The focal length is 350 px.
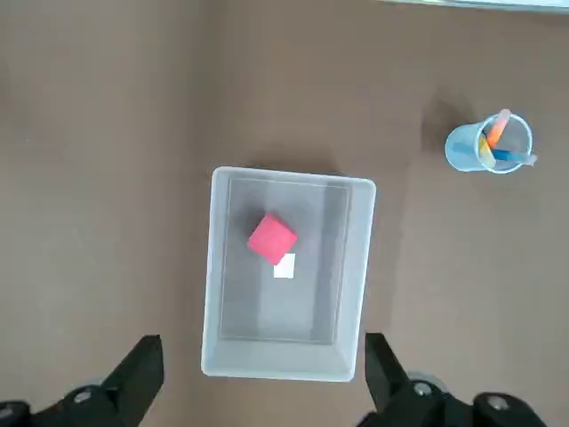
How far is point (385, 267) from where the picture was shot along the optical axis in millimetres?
623

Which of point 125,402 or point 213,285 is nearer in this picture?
point 125,402

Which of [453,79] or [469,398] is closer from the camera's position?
[453,79]

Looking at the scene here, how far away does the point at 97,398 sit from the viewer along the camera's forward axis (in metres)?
0.095

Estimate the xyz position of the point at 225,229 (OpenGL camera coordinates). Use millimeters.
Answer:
(-105, -24, -602)

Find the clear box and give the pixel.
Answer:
(276, 364)

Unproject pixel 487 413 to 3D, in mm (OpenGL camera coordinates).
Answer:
(51, -50, -86)

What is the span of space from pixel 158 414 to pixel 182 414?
1.74 inches

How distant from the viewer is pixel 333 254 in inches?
24.24

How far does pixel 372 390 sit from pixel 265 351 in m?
0.508

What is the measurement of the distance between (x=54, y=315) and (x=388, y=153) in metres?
0.655

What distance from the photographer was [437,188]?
2.004 ft

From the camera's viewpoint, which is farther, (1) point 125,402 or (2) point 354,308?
(2) point 354,308

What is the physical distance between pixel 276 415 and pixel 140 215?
1.470ft

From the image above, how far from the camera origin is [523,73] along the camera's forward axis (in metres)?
0.595

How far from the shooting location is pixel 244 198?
0.598 m

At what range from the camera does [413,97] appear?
1.937 feet

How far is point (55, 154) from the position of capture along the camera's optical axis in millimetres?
573
